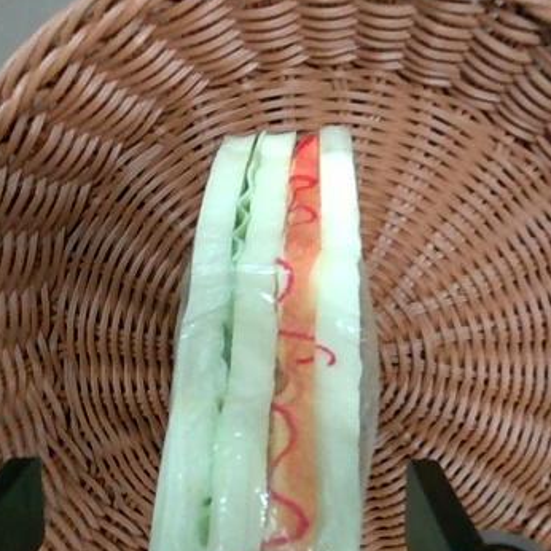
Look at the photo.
Input: The gripper must shift which way to line up with the sandwich near <271, 390>, left or right?
Options: left | right
Output: right
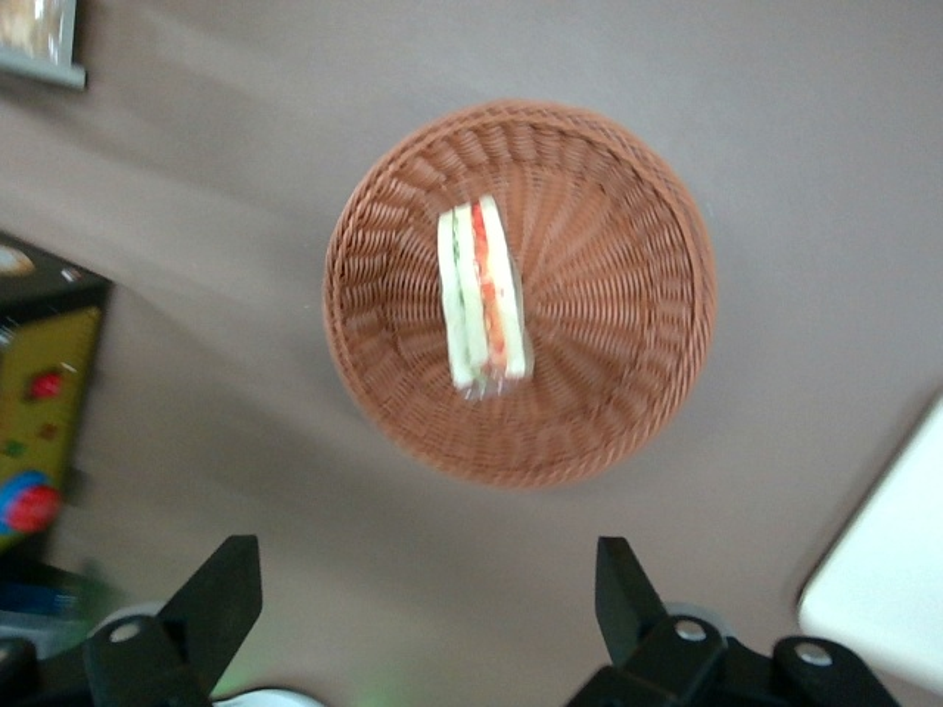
Input: The gripper must shift which way to line up with the reddish-brown wicker basket near <619, 295>, left or right?
Options: right | left
Output: right
